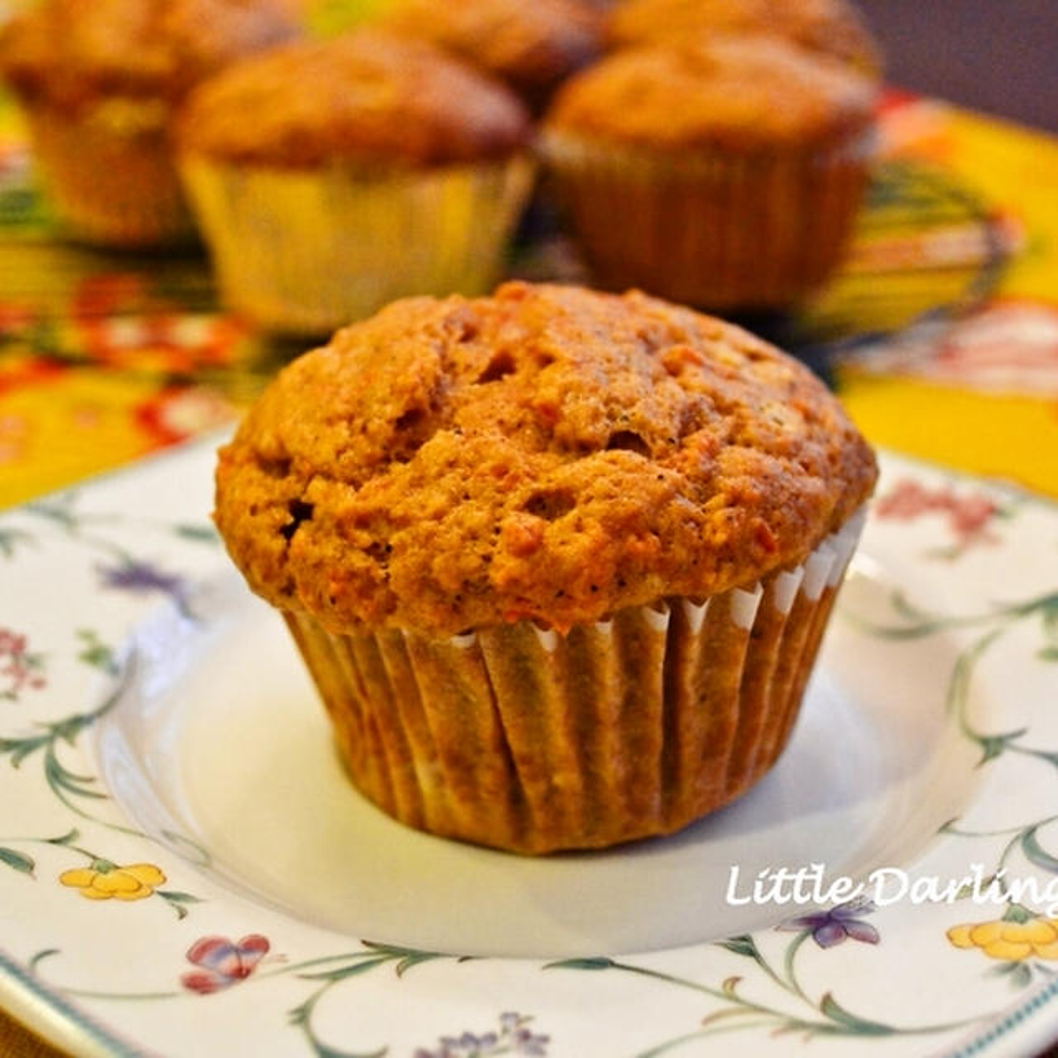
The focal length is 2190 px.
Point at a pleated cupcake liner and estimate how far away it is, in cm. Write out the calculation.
Position in the image: (577, 710)
Edges: (339, 749), (810, 670)
Size in pixels = √((810 - 339)² + (749 - 670)²) = 478 px
Real size ≈ 5.4 cm
Depth = focal length · real size / size in pixels = 2190 · 5.4 / 478 = 24.7 cm
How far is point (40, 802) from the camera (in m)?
0.240
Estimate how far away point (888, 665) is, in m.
0.281
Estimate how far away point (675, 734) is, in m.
0.250
